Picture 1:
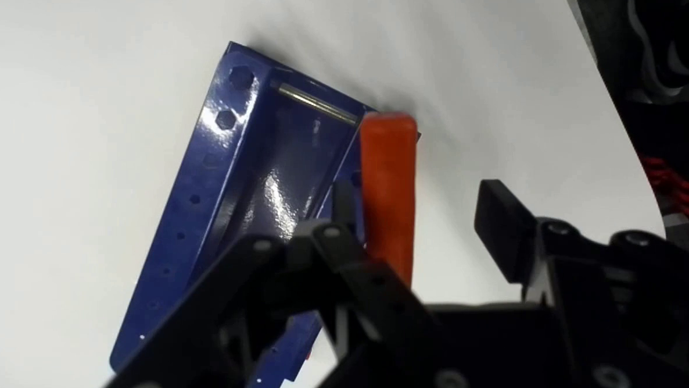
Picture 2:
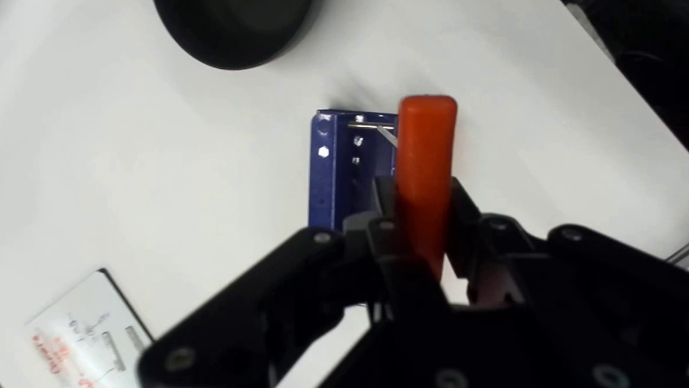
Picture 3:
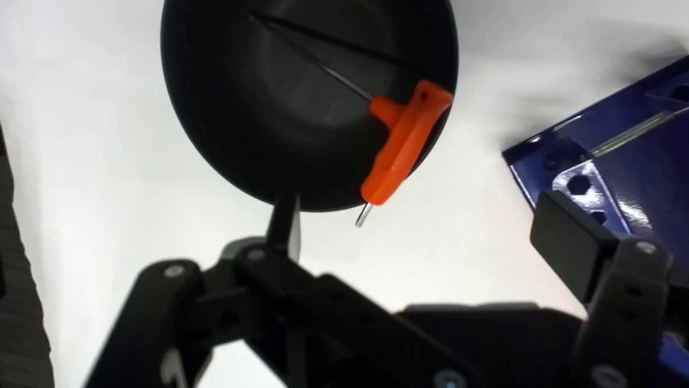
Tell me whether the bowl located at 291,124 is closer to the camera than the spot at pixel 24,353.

Yes

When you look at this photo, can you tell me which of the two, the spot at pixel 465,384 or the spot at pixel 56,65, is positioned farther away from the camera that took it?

The spot at pixel 56,65

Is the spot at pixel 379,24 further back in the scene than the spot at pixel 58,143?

No

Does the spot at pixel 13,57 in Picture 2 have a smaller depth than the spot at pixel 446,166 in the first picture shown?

No

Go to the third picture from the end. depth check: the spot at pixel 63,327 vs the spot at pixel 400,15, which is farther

The spot at pixel 63,327

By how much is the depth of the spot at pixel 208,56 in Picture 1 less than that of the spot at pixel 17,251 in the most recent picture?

125.9 cm

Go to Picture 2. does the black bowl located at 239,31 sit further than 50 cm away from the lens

No

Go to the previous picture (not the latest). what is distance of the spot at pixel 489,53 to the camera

36.2 cm

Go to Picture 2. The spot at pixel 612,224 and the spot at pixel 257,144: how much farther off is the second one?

7.5 cm

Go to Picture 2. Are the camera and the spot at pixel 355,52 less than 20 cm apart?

No

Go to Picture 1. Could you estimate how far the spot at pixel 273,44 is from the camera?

31.4 cm

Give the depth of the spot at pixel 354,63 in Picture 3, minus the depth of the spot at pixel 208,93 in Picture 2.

-11.4 cm

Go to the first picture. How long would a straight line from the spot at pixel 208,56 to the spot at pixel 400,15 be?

14.4 cm

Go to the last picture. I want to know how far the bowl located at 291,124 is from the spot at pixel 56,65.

21.8 cm

